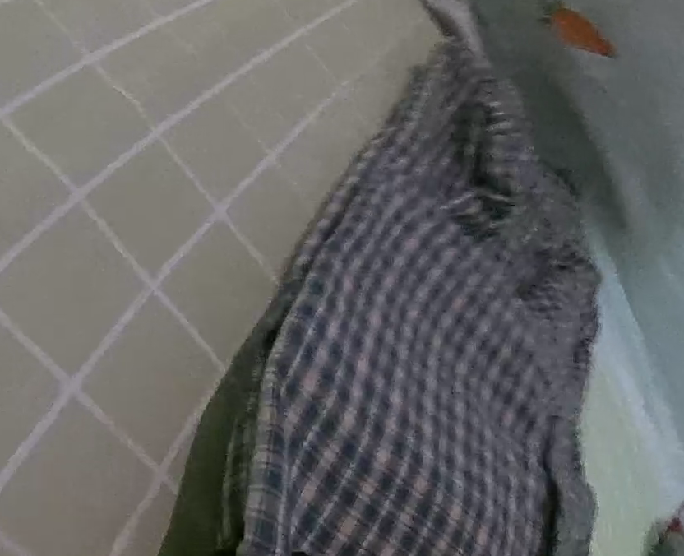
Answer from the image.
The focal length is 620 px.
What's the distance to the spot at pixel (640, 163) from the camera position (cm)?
Depth: 50.1cm.
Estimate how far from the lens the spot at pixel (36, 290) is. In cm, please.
I'd say 15.1cm.
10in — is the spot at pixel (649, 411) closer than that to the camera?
No
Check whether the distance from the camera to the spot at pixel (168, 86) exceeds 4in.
Yes
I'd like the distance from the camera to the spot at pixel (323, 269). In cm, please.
Around 23.3cm.
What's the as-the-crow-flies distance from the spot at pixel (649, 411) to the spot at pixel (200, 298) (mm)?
Best guess: 661mm.
